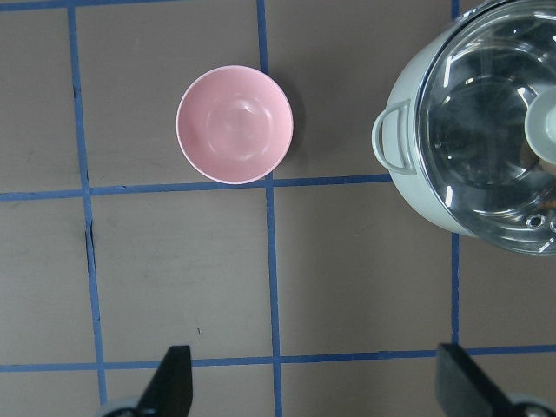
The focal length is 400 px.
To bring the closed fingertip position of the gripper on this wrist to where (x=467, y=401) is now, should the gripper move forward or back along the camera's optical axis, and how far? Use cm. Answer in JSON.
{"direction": "back", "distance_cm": 3.9}

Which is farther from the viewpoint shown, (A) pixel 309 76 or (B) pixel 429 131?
(A) pixel 309 76

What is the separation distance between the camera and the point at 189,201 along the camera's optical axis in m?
0.523

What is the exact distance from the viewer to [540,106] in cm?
35.1

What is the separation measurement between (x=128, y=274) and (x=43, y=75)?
10.91 inches

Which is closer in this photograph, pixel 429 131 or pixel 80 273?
pixel 429 131

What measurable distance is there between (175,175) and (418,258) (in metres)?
0.334

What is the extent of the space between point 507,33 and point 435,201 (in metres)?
0.192

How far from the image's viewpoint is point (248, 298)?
1.749 ft

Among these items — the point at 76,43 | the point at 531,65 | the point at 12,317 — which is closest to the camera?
the point at 531,65

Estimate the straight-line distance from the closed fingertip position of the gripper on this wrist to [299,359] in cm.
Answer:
40.6

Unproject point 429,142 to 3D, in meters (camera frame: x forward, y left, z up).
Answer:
(0.386, -0.142, 0.062)

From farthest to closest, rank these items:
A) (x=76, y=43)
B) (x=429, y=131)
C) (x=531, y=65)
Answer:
(x=76, y=43) → (x=531, y=65) → (x=429, y=131)

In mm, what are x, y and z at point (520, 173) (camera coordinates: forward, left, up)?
(471, -281, 40)

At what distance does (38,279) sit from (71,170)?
15.3 cm

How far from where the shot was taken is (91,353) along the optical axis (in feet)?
1.781

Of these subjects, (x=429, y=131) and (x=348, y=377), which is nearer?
(x=429, y=131)

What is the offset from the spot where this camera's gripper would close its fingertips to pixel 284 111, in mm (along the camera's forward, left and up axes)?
(304, 9, 170)

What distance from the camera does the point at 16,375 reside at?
21.56 inches

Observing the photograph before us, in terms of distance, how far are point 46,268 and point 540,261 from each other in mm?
651

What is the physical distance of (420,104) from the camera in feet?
1.241

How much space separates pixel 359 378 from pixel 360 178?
268 millimetres

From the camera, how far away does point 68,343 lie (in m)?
0.542

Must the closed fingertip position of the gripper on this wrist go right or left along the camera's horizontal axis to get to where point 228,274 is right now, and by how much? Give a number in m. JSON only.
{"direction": "left", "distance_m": 0.082}

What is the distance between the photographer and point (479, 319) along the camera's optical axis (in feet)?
1.740

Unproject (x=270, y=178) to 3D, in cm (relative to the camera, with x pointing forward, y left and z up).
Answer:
(51.9, 1.4, 3.8)

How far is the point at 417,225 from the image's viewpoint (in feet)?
1.709
